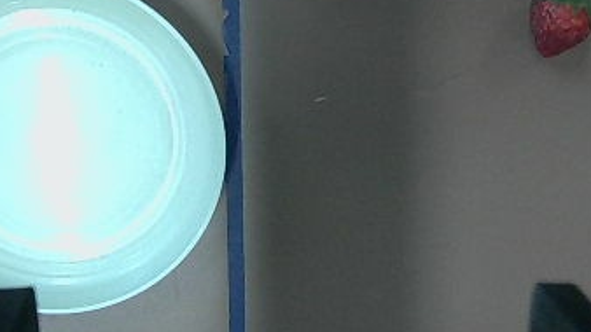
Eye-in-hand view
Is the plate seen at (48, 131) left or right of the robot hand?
left

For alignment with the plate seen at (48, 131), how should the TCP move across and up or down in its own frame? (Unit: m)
left 0.119 and down 0.037

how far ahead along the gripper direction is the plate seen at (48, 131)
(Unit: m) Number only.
0.305

